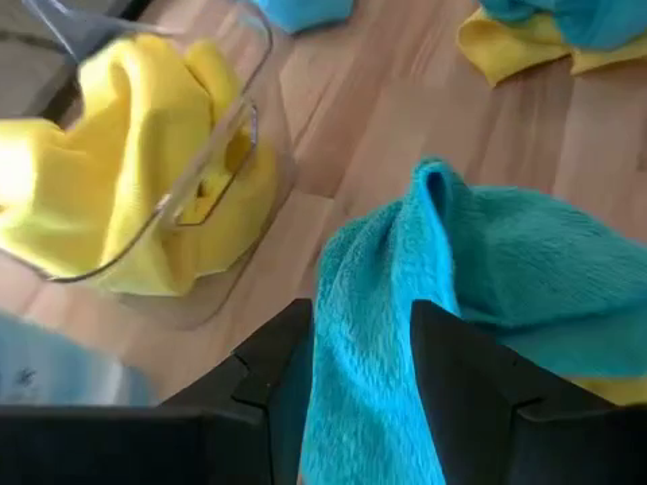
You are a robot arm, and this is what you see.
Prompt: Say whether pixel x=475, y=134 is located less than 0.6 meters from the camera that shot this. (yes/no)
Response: yes

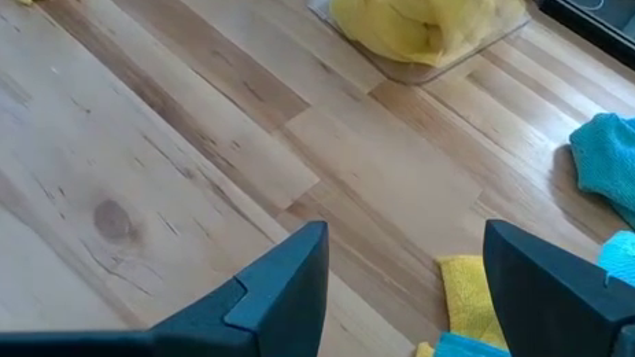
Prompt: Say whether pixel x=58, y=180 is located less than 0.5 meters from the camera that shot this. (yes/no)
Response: yes

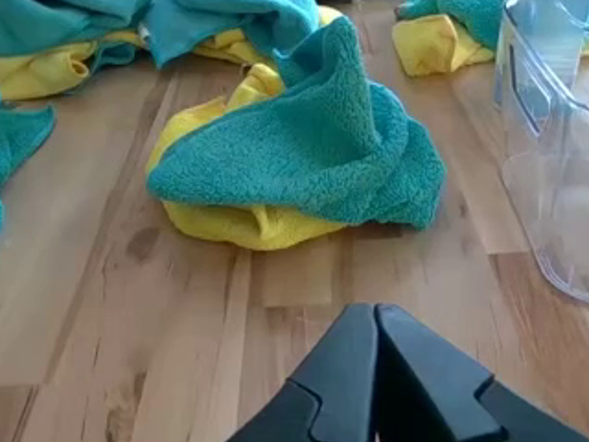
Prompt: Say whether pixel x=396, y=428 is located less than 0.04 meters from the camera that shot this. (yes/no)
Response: no

